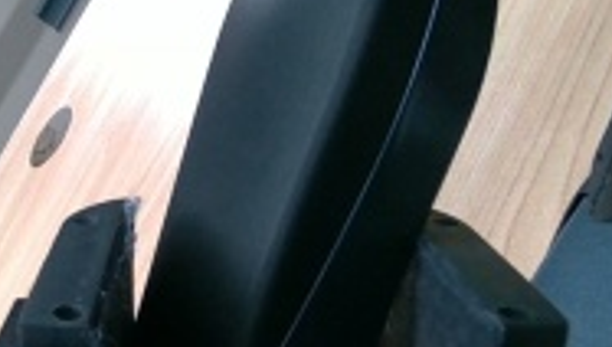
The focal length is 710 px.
Operator: If I'm looking through this camera, how far away is the spot at (x=364, y=96) in cm? A rough figure will do.
Robot: 8 cm
Operator: Estimate depth: the spot at (x=171, y=76). Measure in cm. A rough figure will do.
Robot: 40 cm
Operator: Quick one: depth of the spot at (x=230, y=168) in cm? A rough figure will do.
Robot: 9 cm
Operator: How far away from the viewer does the spot at (x=587, y=1) sit in cm? A rough figure will do.
Robot: 23 cm
Operator: Find the real distance, not the image one, between the spot at (x=515, y=325) and the spot at (x=230, y=168). Measure in cm. A rough figure will do.
Robot: 4 cm
Operator: Quick check: how far is the spot at (x=306, y=217) from the spot at (x=587, y=1) in cm? A rough figure will do.
Robot: 18 cm
Operator: Say the depth of the spot at (x=306, y=217). Measure in cm. A rough figure will do.
Robot: 8 cm
Operator: What distance is there between the spot at (x=171, y=76) and the spot at (x=37, y=21) in cm? A rough figure will do.
Robot: 124 cm
